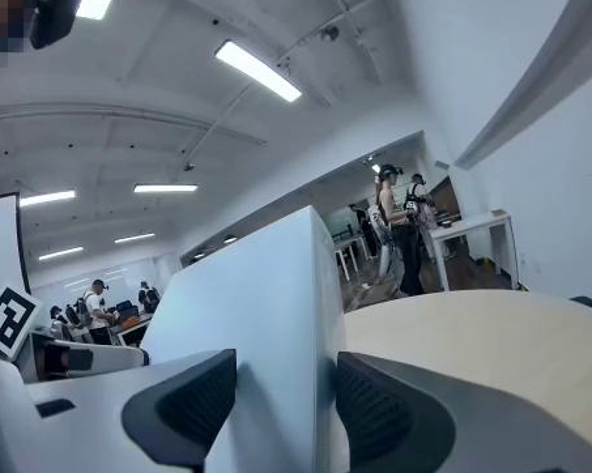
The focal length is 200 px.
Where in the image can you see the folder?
(265, 311)

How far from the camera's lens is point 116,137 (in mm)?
2302

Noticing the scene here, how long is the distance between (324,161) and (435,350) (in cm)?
346.7

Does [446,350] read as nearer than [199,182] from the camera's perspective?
Yes

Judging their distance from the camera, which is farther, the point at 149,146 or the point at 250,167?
the point at 250,167

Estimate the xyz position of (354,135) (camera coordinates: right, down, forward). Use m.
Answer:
(0.979, -1.691, 3.089)

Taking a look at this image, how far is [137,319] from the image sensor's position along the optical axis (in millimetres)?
2431

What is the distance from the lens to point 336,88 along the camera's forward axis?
2.862 meters

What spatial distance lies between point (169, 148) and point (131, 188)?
1689 millimetres

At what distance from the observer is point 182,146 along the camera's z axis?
132.22 inches

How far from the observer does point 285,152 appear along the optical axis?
3.808m

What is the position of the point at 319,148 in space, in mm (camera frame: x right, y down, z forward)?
(430, -1596, 3450)

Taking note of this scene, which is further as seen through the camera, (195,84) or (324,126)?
(324,126)

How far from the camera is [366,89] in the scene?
2.835 m

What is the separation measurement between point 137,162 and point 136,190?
99.0 cm

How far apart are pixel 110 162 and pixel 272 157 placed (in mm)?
3171

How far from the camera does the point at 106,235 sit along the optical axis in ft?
14.852

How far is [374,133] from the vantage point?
9.587 ft
